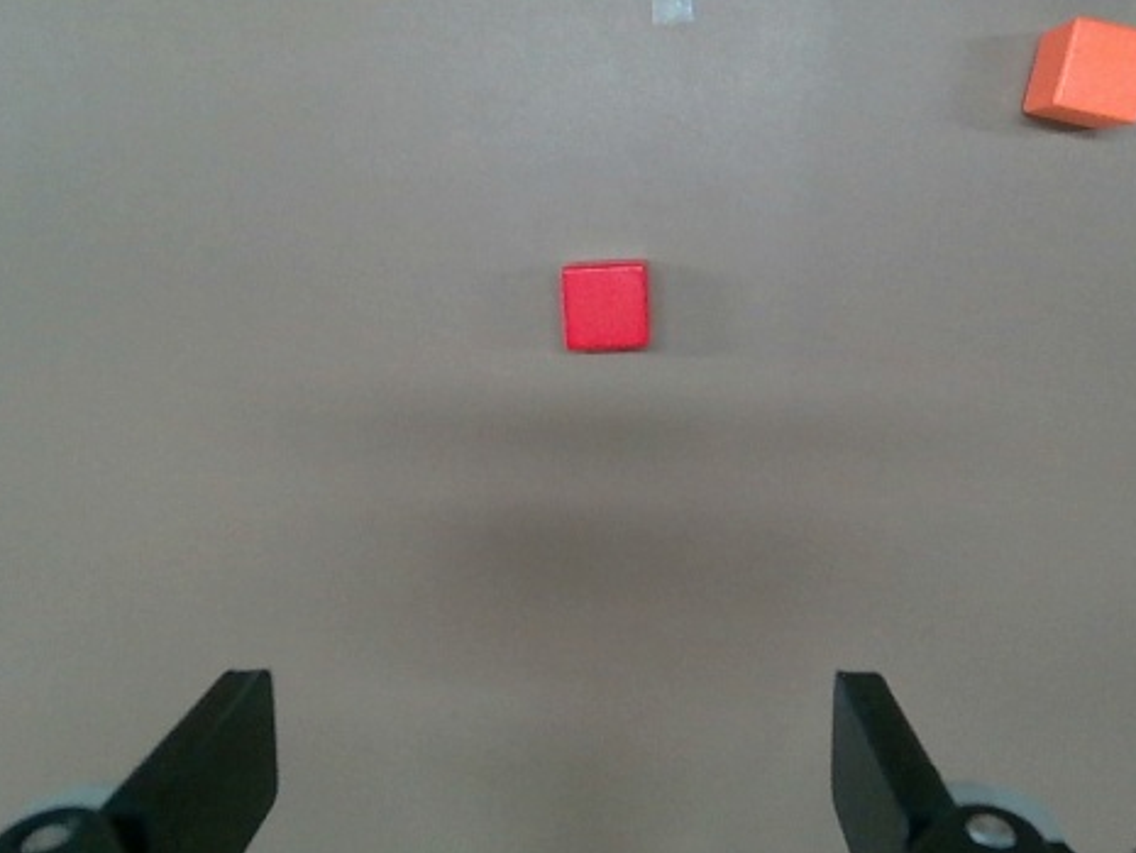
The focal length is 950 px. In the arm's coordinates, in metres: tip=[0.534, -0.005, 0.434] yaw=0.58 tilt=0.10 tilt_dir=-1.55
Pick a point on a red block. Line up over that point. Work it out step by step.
Red block: pixel (604, 301)
Spot straight below the gripper: (633, 329)
Offset right in the image ~ -0.016 m
Offset up in the image ~ 0.015 m
Image right, in the arm's axes = (cos(yaw), sin(yaw)) = (cos(0.58), sin(0.58)) = (0.836, 0.548)
Image up, in the arm's axes = (-sin(yaw), cos(yaw)) = (-0.548, 0.836)
Move = offset right * image right + offset up * image up = -0.016 * (0.836, 0.548) + 0.015 * (-0.548, 0.836) = (-0.022, 0.004) m
New position = tip + move = (0.534, -0.005) + (-0.022, 0.004) = (0.512, -0.001) m
Distance to move = sqrt((-0.022)**2 + 0.004**2) = 0.022 m
Lined up before the move (within 0.02 m)? 0.022 >= 0.02, so no
